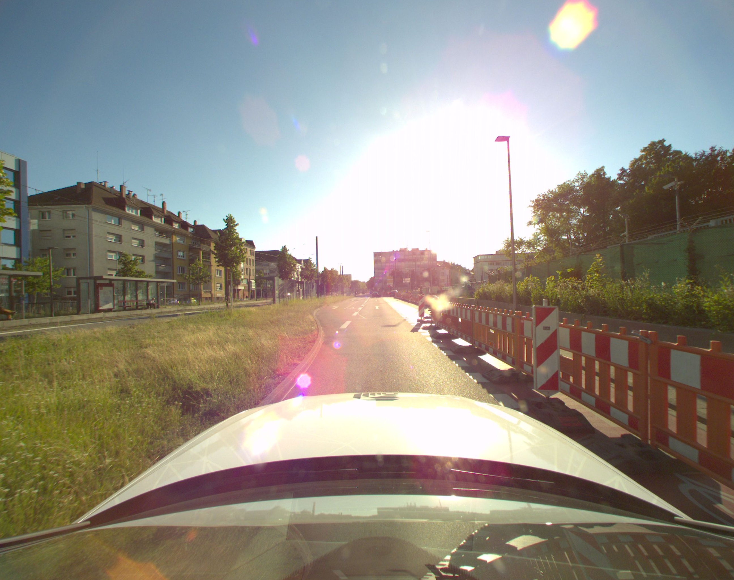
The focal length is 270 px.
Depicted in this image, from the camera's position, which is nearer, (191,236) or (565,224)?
(565,224)

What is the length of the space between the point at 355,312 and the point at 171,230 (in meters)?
53.6

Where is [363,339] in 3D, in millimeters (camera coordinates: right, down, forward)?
(-278, 1598, 8690)

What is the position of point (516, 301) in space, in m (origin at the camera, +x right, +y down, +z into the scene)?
(6.79, 0.61, 12.91)

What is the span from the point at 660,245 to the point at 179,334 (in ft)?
52.7

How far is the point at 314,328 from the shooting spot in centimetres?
1071

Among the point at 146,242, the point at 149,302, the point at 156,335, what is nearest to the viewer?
the point at 156,335

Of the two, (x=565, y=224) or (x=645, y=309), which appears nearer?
(x=645, y=309)

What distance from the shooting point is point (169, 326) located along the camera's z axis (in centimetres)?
1095

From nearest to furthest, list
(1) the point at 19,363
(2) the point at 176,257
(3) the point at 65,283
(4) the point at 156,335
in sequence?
(1) the point at 19,363 → (4) the point at 156,335 → (3) the point at 65,283 → (2) the point at 176,257

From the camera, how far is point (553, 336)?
3424 mm

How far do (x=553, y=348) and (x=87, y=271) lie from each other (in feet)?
185

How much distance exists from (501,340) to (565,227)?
5613 centimetres

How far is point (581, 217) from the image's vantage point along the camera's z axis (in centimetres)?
4619

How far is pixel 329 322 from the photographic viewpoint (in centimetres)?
1369

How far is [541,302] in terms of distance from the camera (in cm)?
1086

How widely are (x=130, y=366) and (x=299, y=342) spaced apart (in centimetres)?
355

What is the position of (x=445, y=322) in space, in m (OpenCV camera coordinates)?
(2.51, 1.15, 9.49)

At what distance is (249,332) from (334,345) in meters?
3.63

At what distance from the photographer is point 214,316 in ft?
47.9

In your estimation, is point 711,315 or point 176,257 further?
point 176,257

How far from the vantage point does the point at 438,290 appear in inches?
2569

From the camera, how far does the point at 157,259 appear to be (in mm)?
53008
